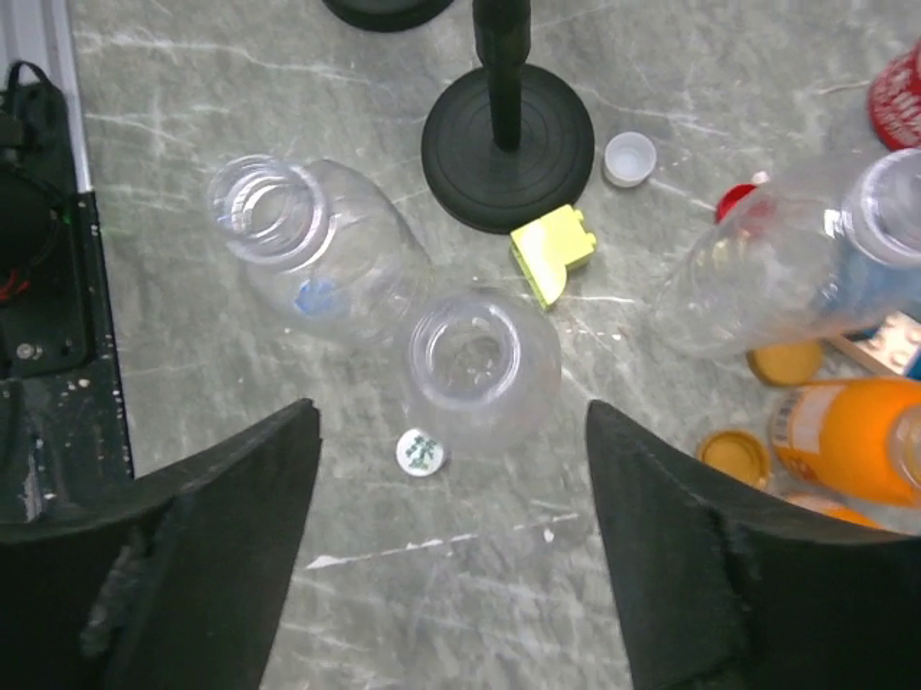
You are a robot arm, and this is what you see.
The bottle located at [813, 258] lands on which side, right or left, if the image is flipped side-to-side?
Answer: Left
Someone ordered these by distance from the lens, farthest first: the bottle located at [813, 258], then the white cap located at [631, 151]. Is that correct or wrong?
Answer: Wrong
If a cloth were dragged sideways across the view toward the left, which would be the final one it met, the white cap located at [631, 151] or the bottle located at [813, 258]?
Answer: The white cap
If someone looks at a mirrored copy of this photo, which side, left or right, should they search for the white cap located at [631, 151]?
Answer: Left
If the camera fired its flash, would the bottle located at [813, 258] catch less of that light than the white cap located at [631, 151]?
Answer: No
